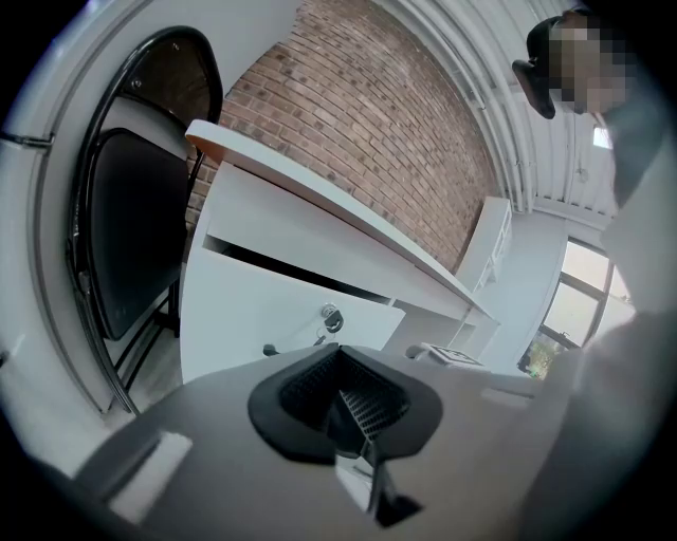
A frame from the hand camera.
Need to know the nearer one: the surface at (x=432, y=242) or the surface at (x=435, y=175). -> That would be the surface at (x=435, y=175).
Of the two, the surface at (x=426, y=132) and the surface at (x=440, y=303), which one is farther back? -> The surface at (x=426, y=132).
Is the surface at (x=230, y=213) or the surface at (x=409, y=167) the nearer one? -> The surface at (x=230, y=213) sits closer.
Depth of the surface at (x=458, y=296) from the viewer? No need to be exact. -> 0.46 m from the camera.
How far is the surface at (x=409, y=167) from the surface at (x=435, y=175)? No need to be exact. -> Around 0.29 m.
